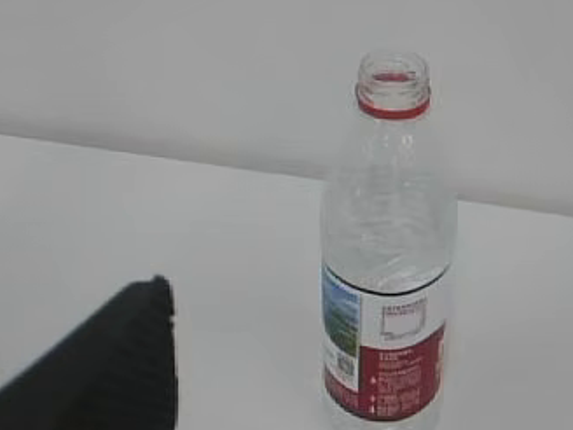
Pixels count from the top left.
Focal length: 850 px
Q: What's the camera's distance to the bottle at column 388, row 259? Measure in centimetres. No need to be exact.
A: 38cm.
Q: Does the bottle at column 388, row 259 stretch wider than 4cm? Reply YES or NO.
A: YES.
